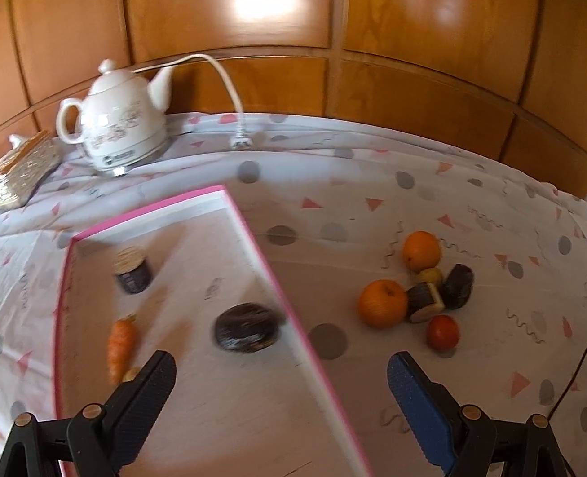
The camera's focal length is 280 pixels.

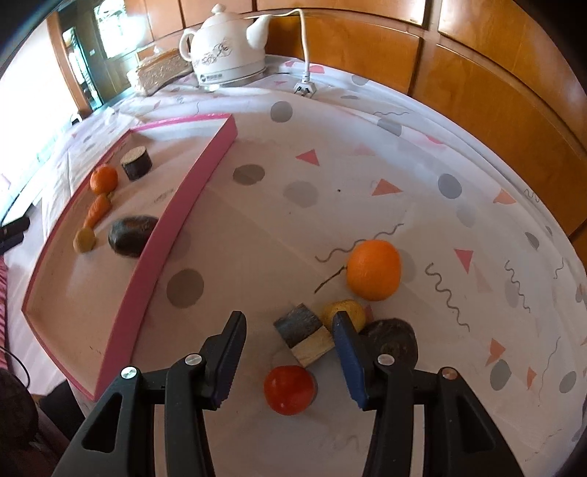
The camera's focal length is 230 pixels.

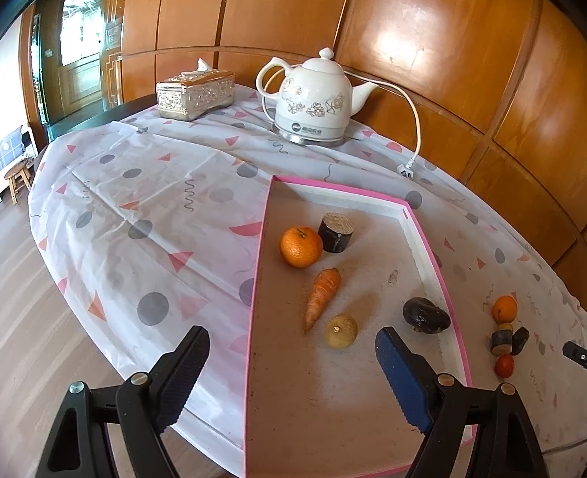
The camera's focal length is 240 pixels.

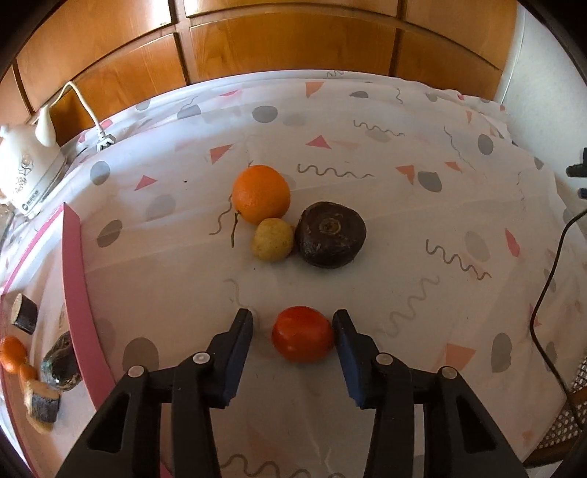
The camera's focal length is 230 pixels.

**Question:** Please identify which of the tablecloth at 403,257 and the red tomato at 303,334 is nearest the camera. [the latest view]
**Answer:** the red tomato

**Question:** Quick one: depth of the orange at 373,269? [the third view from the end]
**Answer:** 13.1 cm

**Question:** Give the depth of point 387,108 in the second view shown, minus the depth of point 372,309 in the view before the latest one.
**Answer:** 5.0 cm

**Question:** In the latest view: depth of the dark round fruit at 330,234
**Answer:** 12.8 cm

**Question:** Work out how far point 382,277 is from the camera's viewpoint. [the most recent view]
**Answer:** 13.8 cm

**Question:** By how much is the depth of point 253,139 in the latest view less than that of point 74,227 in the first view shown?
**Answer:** 7.1 cm

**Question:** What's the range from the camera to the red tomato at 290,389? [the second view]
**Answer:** 10.8 cm

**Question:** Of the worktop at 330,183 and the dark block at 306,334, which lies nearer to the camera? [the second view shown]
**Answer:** the dark block

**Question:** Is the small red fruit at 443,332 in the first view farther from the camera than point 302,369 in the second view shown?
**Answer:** yes

